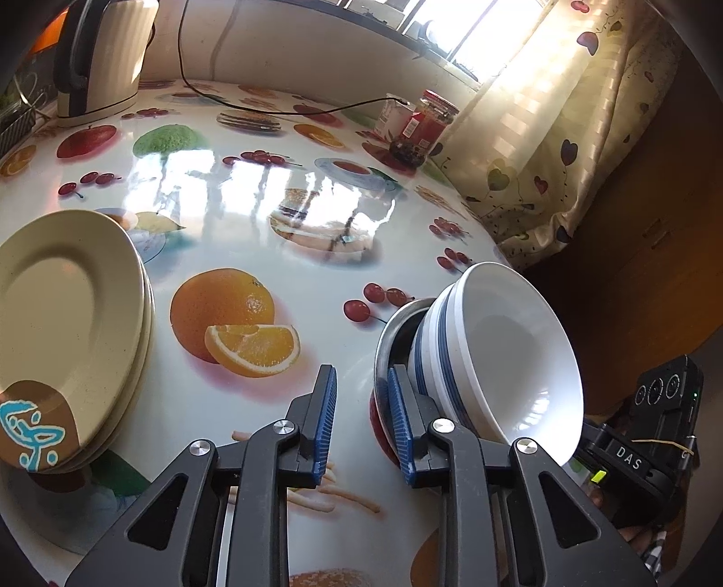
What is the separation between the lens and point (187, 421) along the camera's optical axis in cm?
10.7

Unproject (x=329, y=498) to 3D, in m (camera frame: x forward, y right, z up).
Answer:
(0.116, -0.015, -0.100)

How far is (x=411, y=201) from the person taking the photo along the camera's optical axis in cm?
34.1

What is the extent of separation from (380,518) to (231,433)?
92 mm

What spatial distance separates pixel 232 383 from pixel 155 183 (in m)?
0.183

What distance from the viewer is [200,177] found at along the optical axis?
0.650ft

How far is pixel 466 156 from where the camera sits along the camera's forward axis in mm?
520

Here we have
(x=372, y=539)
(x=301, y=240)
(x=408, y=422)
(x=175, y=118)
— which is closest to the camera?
(x=408, y=422)

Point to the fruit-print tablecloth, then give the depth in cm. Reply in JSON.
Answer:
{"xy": [271, 217], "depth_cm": 20.9}

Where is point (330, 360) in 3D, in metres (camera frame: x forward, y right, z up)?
(0.164, -0.017, -0.035)

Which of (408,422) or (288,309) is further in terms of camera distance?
(288,309)

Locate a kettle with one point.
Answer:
(100, 54)

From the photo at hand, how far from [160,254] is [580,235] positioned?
1.117m

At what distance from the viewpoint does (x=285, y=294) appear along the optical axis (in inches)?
6.93

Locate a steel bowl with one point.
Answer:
(384, 334)

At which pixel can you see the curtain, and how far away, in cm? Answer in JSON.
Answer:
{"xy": [565, 136], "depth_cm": 41.8}

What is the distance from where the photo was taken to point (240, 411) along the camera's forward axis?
0.123m

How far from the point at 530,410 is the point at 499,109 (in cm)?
59.9

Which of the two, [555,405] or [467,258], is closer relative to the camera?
[555,405]

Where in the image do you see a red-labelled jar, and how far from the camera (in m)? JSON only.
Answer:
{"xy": [425, 122], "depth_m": 0.358}

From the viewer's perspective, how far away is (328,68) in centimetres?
41.2

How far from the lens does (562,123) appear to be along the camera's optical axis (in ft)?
1.353
